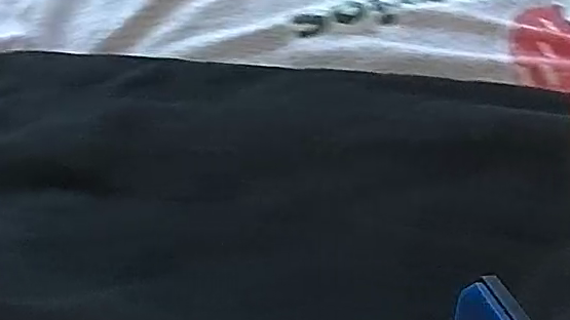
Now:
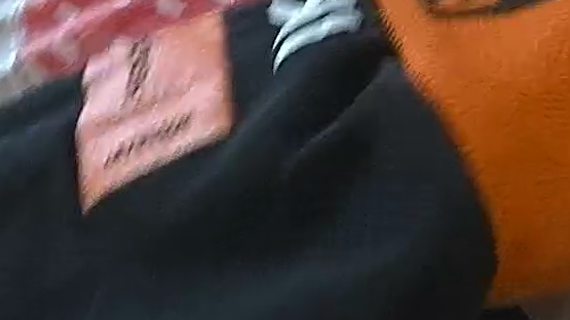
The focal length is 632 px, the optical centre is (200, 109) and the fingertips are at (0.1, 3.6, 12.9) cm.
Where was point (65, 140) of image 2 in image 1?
out of view
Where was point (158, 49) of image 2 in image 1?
out of view
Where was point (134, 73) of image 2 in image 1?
out of view
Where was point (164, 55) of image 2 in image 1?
out of view
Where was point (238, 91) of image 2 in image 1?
out of view
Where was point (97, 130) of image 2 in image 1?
out of view
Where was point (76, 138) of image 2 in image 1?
out of view
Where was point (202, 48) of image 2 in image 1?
out of view
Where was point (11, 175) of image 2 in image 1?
[530, 133]
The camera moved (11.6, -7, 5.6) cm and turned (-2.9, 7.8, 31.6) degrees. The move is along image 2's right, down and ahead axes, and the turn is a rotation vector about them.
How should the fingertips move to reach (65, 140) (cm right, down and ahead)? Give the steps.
In image 1: out of view, so can't triangulate
Estimated depth ≈ 14.3 cm
Right of the camera = (x − centre x) × depth ÷ focal length = (65 − 200) × 14.3 ÷ 632 = -3.1 cm
Down from the camera = (y − centre y) × depth ÷ focal length = (140 − 109) × 14.3 ÷ 632 = 0.7 cm
From the fingertips = (right, down, depth) − fingertips = (-3.1, 0.7, 14.3) − (0.1, 3.6, 12.9) = (-3.2, -2.9, 1.4) cm
Is that point where the fingertips would close? no
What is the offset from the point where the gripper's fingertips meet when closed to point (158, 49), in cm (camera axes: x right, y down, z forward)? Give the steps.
In image 1: out of view, so can't triangulate
Estimated depth ≈ 14.4 cm
Right of the camera = (x − centre x) × depth ÷ focal length = (158 − 200) × 14.4 ÷ 632 = -1.0 cm
Down from the camera = (y − centre y) × depth ÷ focal length = (49 − 109) × 14.4 ÷ 632 = -1.4 cm
From the fingertips = (right, down, depth) − fingertips = (-1.0, -1.4, 14.4) − (0.1, 3.6, 12.9) = (-1.1, -5.0, 1.5) cm
Is that point where the fingertips would close? no
